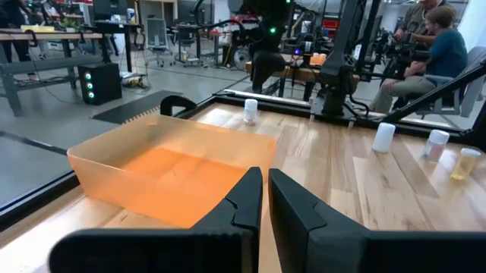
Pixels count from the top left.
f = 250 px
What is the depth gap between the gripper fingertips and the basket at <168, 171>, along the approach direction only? Roughly 283 mm.
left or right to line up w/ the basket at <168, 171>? Left.
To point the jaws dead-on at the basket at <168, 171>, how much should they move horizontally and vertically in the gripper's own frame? Left 143 mm, down 142 mm.
